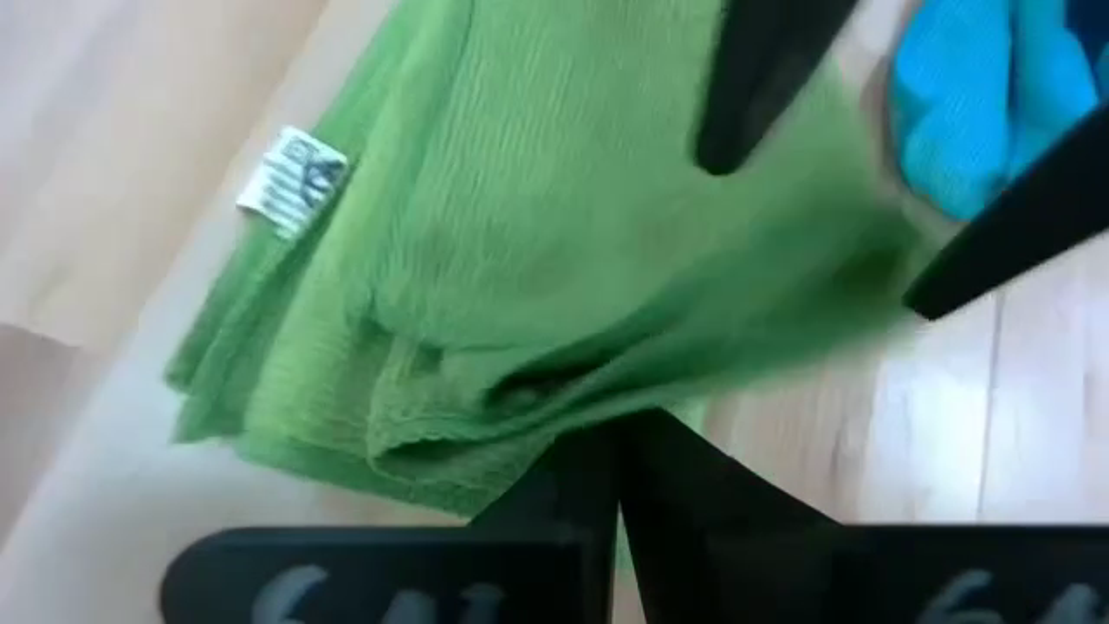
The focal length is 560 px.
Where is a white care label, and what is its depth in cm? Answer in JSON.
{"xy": [295, 181], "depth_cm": 11.6}
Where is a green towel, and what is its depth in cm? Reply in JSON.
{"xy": [532, 285], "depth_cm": 11.8}
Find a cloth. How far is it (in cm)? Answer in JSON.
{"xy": [983, 111], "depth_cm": 19.0}
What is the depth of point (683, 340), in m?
0.117
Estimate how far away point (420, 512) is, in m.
0.113
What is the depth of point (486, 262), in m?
0.119
